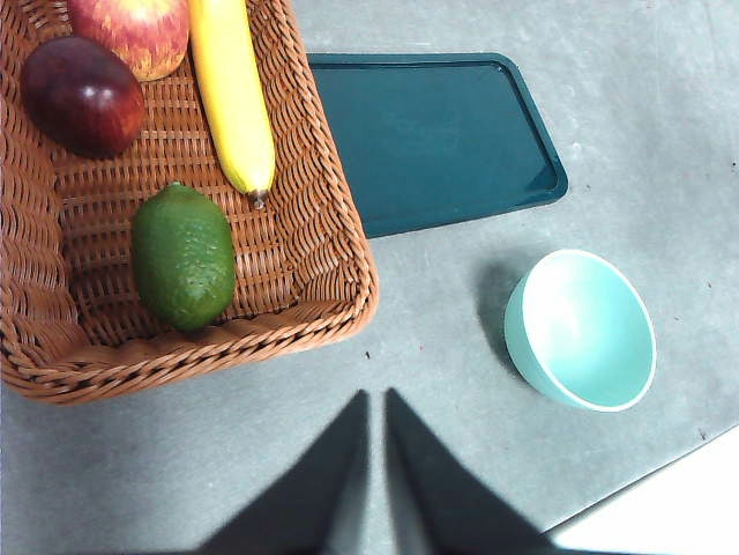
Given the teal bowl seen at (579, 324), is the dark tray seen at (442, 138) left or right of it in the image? Left.
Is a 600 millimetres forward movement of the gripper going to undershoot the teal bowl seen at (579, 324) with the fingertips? No.
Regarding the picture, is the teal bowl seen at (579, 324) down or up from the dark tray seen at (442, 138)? Down.
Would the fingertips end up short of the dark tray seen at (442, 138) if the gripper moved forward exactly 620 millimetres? No.
